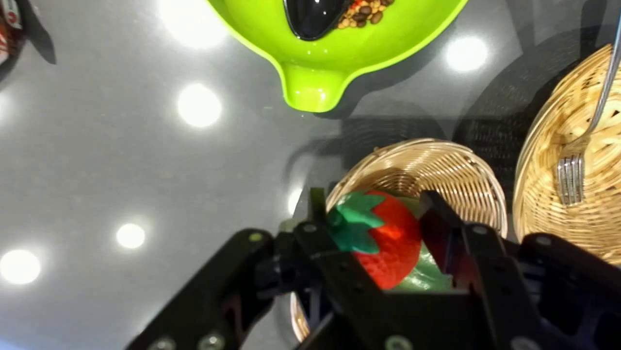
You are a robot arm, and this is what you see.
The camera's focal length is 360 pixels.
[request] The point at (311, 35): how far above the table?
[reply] It's 1.1 in up.
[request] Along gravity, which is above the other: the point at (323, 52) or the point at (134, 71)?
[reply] It's the point at (323, 52).
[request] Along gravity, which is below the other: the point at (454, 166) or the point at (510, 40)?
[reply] It's the point at (510, 40).
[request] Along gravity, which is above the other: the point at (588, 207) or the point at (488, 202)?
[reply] It's the point at (488, 202).
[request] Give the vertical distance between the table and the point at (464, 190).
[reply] Its height is 1.2 in.
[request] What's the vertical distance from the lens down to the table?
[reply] The camera is at 12.4 in.
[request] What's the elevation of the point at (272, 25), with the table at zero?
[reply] Its height is 0.8 in.
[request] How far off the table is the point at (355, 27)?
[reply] Its height is 0.8 in.
